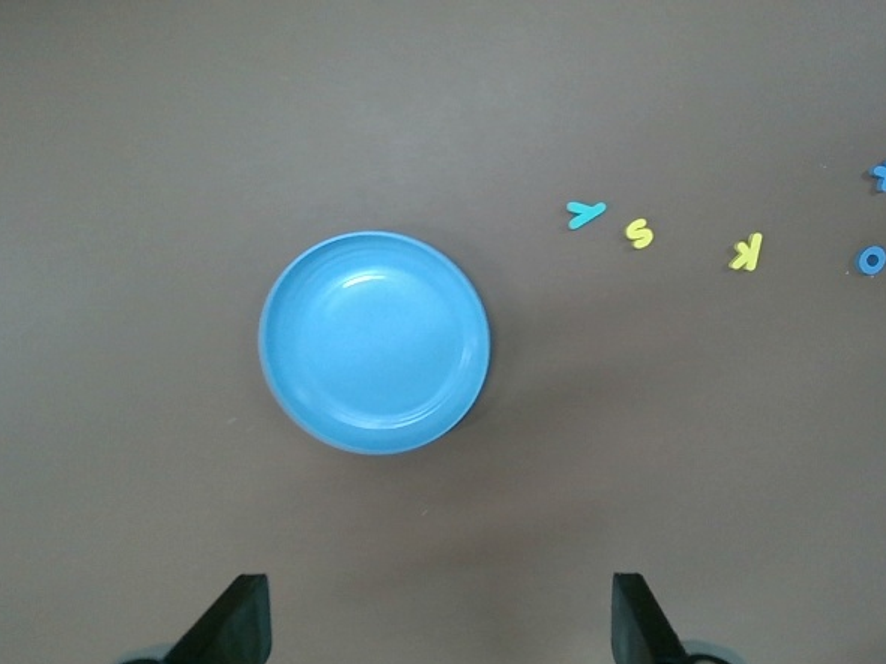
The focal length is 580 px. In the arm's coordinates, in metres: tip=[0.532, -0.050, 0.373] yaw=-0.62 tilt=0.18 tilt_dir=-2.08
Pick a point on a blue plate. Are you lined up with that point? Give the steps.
Blue plate: pixel (374, 330)
Spot straight below the gripper: (459, 325)
Offset right in the picture ≈ -0.076 m
Offset up in the picture ≈ -0.002 m
Picture right, in the arm's axes = (cos(yaw), sin(yaw)) = (cos(-0.62), sin(-0.62)) = (0.814, -0.581)
Picture up, in the arm's axes = (-sin(yaw), cos(yaw)) = (0.581, 0.814)
Move = offset right × picture right + offset up × picture up = -0.076 × (0.814, -0.581) + (-0.002) × (0.581, 0.814) = (-0.063, 0.043) m
Goal = tip + move = (0.532, -0.050) + (-0.063, 0.043) = (0.469, -0.007) m
Length of the move = √((-0.063)² + 0.043²) = 0.076 m
Lined up (within 0.02 m)? 0.076 ≥ 0.02, so no
